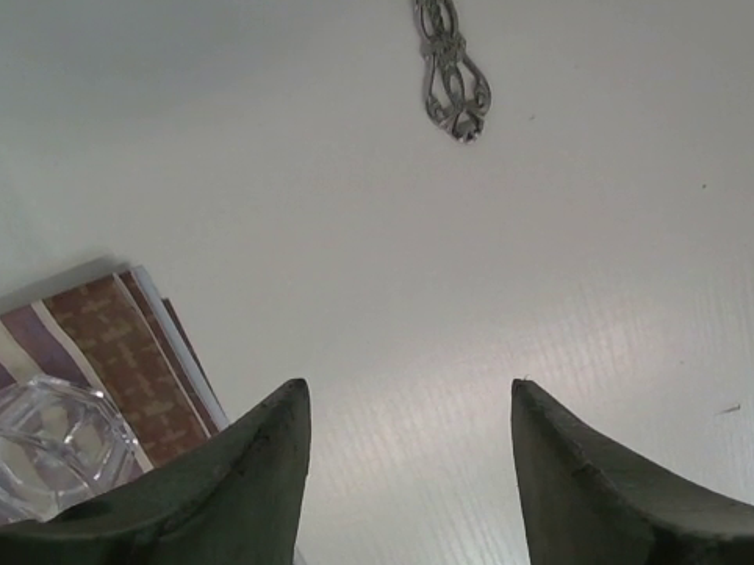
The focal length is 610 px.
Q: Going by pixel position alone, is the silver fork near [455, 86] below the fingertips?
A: No
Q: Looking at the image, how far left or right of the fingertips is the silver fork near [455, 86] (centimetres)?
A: 1.8 cm right
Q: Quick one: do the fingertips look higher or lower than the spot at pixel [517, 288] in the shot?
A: Lower
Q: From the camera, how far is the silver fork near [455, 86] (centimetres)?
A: Approx. 23.2 cm
